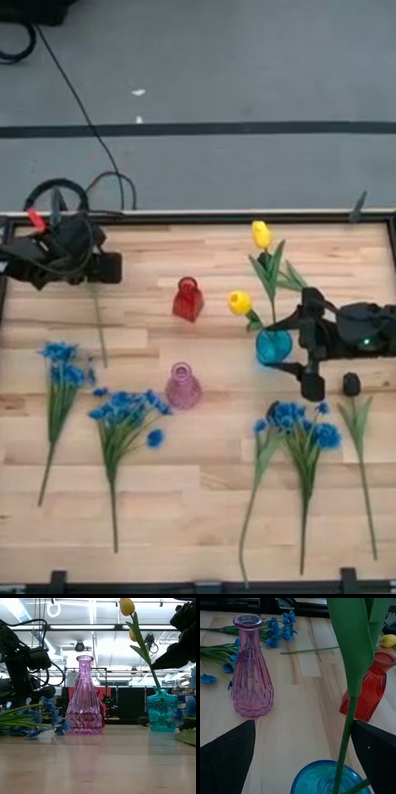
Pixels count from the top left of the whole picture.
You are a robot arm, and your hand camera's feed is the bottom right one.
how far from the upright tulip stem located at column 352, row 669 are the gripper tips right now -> about 4.3 centimeters
